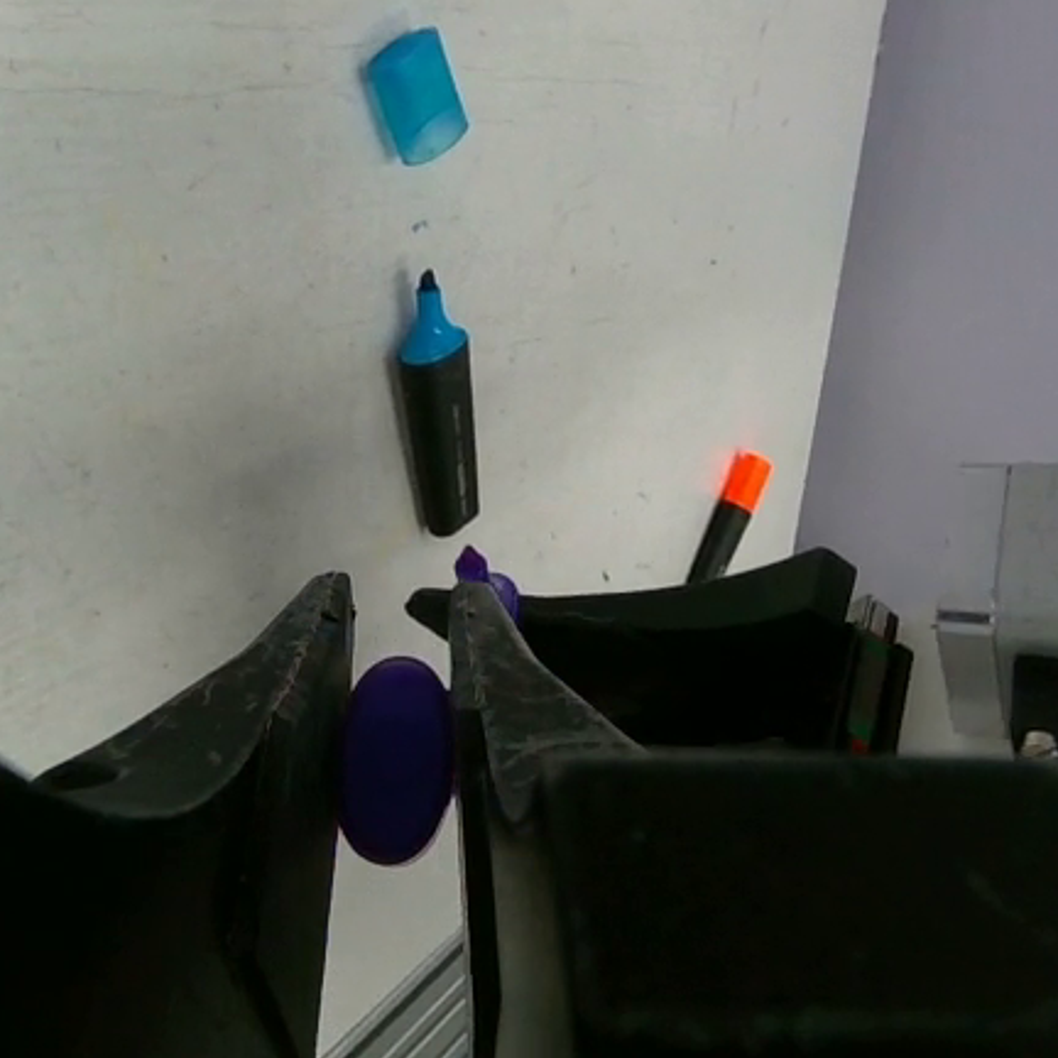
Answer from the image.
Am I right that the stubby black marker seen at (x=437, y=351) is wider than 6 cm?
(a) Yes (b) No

b

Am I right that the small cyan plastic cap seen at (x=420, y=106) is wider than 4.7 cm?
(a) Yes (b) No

b

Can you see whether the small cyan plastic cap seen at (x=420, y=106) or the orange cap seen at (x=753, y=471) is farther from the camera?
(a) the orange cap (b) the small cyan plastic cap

a

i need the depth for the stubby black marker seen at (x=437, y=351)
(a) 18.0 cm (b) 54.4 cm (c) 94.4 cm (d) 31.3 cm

d

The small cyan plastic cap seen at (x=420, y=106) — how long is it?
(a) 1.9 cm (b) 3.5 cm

b

